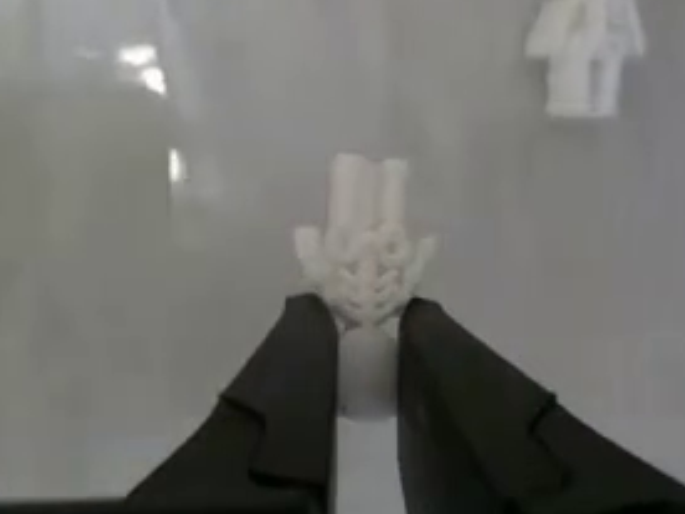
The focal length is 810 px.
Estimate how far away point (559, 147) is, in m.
0.15
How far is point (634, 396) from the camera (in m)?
0.15
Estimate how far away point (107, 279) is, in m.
0.13
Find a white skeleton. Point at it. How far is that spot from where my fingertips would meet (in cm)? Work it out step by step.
Where the fingertips would meet: at (367, 338), depth: about 11.0 cm
White skeleton: at (586, 38), depth: about 14.4 cm
Forward = object depth - fingertip depth = 14.4 - 11.0 = 3.4 cm
Right of the fingertips: about 4.3 cm
Down from the fingertips: about -4.8 cm
Straight-line distance = sqrt(forward^2 + right^2 + down^2) = sqrt(3.4^2 + 4.3^2 + (-4.8)^2) = 7.3 cm
